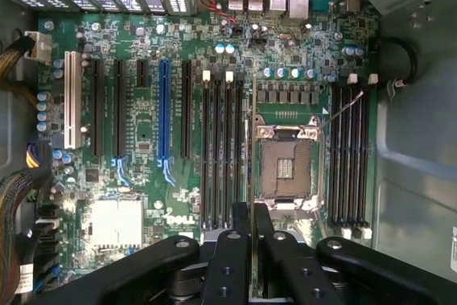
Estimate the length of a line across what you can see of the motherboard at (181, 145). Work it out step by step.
True size: about 30.6 cm
Edge pixels: (51, 147), (374, 143)
Size in the image = sqrt((374 - 51)^2 + (147 - 143)^2) = 323 px
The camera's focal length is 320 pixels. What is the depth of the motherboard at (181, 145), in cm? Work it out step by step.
Distance from the camera = focal length * true size / size in the image = 320 * 30.6 / 323 = 30.3 cm
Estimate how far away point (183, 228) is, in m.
0.301
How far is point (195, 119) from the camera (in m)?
0.299
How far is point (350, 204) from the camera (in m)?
0.310
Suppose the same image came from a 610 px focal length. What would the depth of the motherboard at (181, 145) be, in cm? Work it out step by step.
Distance from the camera = focal length * true size / size in the image = 610 * 30.6 / 323 = 57.8 cm
